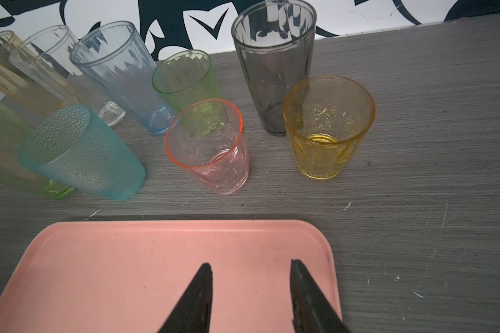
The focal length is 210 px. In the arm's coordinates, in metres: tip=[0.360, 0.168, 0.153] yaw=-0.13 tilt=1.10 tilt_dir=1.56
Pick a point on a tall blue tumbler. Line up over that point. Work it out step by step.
Tall blue tumbler: at (111, 55)
Going straight down, the gripper lands at: (283, 289)
Error right in the image ≈ -0.157 m
Error up in the image ≈ 0.205 m
Image right, in the arm's axes = (cos(yaw), sin(yaw)) = (cos(-0.13), sin(-0.13)) = (0.992, -0.130)
Image up, in the arm's axes = (-sin(yaw), cos(yaw)) = (0.130, 0.992)
Move = error right * image right + error up * image up = -0.157 * (0.992, -0.130) + 0.205 * (0.130, 0.992) = (-0.129, 0.224) m
New position = tip + move = (0.360, 0.168) + (-0.129, 0.224) = (0.231, 0.392) m
Distance to move = sqrt((-0.129)^2 + 0.224^2) = 0.258 m
Already lined up (within 0.02 m)? 0.258 >= 0.02, so no
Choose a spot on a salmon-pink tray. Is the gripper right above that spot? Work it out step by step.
Salmon-pink tray: at (101, 277)
Going straight down, the gripper lands at: (283, 289)
Error right in the image ≈ -0.211 m
Error up in the image ≈ 0.016 m
Image right, in the arm's axes = (cos(yaw), sin(yaw)) = (cos(-0.13), sin(-0.13)) = (0.992, -0.130)
Image up, in the arm's axes = (-sin(yaw), cos(yaw)) = (0.130, 0.992)
Move = error right * image right + error up * image up = -0.211 * (0.992, -0.130) + 0.016 * (0.130, 0.992) = (-0.207, 0.043) m
New position = tip + move = (0.360, 0.168) + (-0.207, 0.043) = (0.153, 0.211) m
Distance to move = sqrt((-0.207)^2 + 0.043^2) = 0.211 m
Lined up (within 0.02 m)? 0.211 >= 0.02, so no
